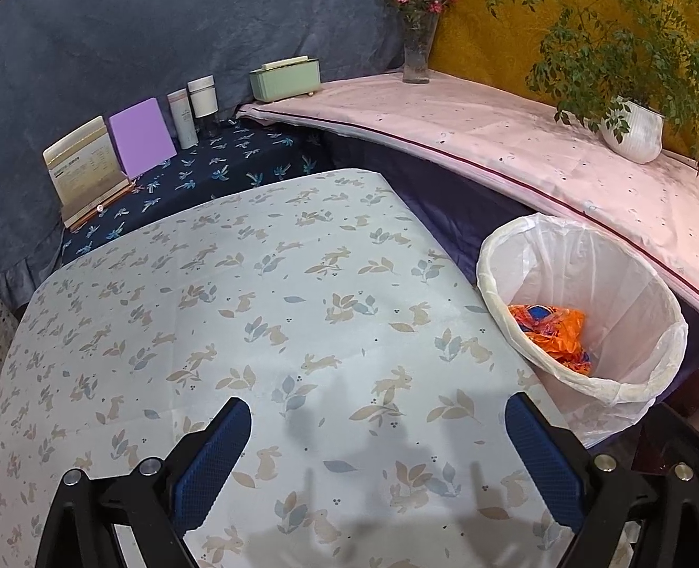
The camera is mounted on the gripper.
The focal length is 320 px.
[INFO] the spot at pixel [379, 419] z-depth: 20.3 cm
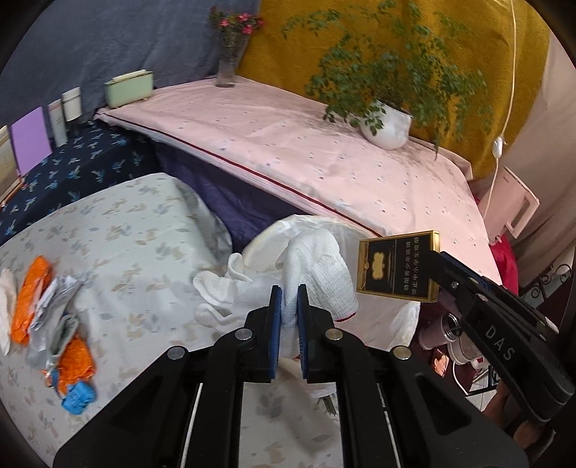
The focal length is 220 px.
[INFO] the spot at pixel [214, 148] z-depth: 39.7 cm
